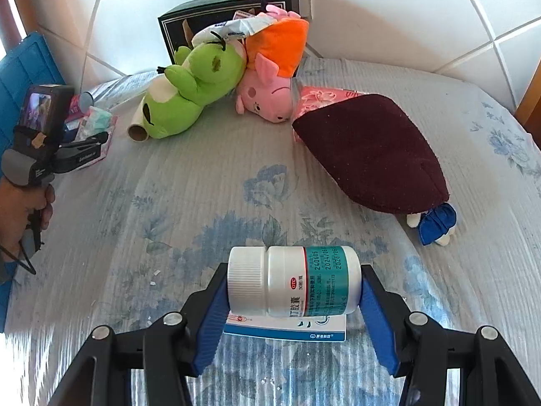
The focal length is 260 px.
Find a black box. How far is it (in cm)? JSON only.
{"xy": [194, 15], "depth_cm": 37.7}
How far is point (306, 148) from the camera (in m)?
0.379
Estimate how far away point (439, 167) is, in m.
0.279
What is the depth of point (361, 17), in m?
0.457
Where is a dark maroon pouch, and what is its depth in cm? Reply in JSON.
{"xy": [364, 140], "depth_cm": 29.8}
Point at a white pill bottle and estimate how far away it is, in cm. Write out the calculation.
Location: (276, 281)
Opposite edges: (227, 281), (361, 281)
Span in the image = 361 - 227 = 134 px
True span ~ 5.8 cm
Distance = focal length * true span / span in the image = 260 * 5.8 / 134 = 11.3 cm
